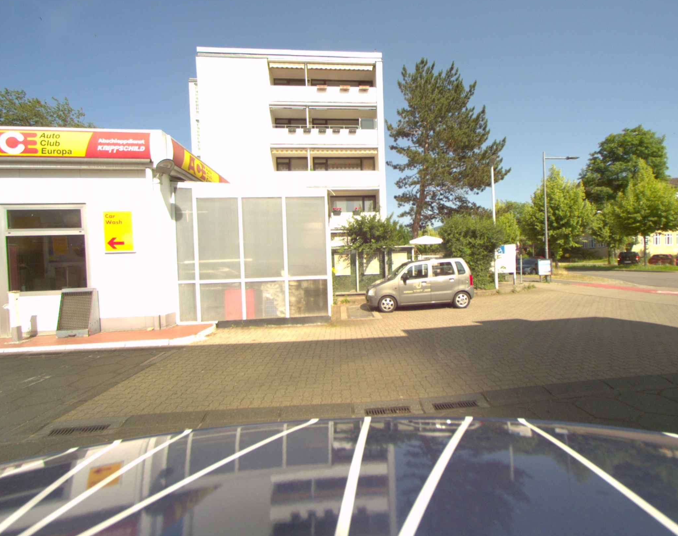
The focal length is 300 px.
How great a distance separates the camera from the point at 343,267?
1201 centimetres

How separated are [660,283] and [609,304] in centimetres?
1137

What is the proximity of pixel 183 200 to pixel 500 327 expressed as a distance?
8.14 metres

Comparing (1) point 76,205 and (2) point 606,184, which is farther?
(2) point 606,184

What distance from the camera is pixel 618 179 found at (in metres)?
44.5

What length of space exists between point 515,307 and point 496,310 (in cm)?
78

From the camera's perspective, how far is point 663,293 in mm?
10827

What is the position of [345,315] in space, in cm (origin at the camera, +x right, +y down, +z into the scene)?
(27, 154, 986)

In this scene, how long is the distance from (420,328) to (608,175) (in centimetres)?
5843

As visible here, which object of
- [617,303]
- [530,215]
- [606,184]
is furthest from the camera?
[606,184]

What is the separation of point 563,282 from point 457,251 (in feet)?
33.6

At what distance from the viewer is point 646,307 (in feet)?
24.9

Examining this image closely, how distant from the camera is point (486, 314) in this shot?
8341mm

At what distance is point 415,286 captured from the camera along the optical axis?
909 cm

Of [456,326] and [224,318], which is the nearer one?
[456,326]

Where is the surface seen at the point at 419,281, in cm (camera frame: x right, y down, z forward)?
(290, 47, 1041)

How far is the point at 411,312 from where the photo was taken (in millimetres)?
9710

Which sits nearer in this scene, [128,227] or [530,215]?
[128,227]

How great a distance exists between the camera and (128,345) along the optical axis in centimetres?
646

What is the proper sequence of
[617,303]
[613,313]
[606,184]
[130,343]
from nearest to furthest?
[130,343], [613,313], [617,303], [606,184]

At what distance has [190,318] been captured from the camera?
7705 mm

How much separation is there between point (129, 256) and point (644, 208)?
31.9m

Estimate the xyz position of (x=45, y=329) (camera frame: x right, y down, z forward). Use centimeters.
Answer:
(-623, 131, 710)
